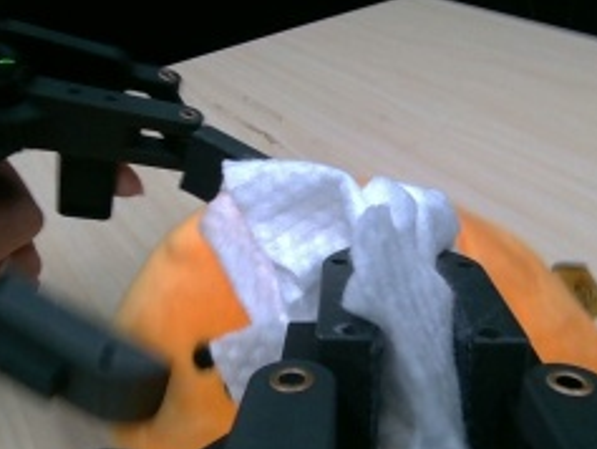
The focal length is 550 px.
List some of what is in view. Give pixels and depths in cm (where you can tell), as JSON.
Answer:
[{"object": "crumpled white wipe", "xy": [313, 220], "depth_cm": 11.2}, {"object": "pumpkin", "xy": [545, 296]}]

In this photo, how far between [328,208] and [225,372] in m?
0.038

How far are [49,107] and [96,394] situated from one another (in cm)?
9.3

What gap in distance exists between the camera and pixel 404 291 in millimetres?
81

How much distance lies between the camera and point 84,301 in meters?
0.282

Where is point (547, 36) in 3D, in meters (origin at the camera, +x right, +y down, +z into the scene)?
(0.242, -0.182, 0.521)

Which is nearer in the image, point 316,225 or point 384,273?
point 384,273

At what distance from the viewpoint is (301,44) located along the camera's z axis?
0.562m

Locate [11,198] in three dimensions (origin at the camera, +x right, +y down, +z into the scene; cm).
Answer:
(-9.1, -0.8, 18.2)

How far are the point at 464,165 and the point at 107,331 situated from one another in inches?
11.14

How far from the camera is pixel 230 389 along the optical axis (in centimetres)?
9.8

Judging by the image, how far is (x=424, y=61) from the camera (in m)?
0.497

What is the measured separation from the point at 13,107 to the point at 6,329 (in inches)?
3.07

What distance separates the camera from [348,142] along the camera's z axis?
1.266ft

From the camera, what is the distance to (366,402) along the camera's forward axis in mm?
73

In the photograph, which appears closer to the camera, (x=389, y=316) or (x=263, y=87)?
(x=389, y=316)

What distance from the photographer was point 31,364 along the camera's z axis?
115 mm

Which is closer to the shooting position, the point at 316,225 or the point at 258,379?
the point at 258,379
